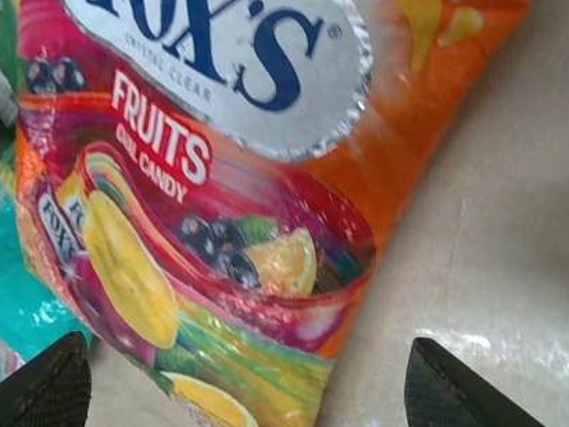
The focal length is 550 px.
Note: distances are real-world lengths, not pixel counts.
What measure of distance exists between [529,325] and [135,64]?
0.341 ft

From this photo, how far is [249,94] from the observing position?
10.7cm

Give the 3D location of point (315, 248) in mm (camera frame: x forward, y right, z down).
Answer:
(113, 6, 7)

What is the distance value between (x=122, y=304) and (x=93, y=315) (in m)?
0.019

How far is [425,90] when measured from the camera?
3.74 inches

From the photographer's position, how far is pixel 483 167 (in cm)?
10.9

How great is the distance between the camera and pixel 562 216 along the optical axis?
10.2cm

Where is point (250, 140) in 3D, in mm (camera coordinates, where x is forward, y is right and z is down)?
(110, -7, -15)

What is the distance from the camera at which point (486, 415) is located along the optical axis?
0.238 ft

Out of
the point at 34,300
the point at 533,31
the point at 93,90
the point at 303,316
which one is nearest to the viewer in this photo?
the point at 533,31

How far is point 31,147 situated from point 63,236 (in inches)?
1.23

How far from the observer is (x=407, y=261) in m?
0.128

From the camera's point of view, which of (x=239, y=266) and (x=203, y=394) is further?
(x=203, y=394)

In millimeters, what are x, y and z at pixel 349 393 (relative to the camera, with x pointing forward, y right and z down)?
(152, 17, 48)

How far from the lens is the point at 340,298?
11.9 centimetres

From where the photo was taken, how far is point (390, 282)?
0.434ft

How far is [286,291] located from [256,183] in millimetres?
25

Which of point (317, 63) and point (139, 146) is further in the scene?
point (139, 146)

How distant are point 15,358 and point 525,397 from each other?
22.0cm

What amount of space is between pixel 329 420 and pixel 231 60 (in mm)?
107

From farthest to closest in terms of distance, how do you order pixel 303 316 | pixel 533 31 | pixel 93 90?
pixel 93 90
pixel 303 316
pixel 533 31

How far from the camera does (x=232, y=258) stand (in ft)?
0.403

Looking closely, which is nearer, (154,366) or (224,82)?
(224,82)
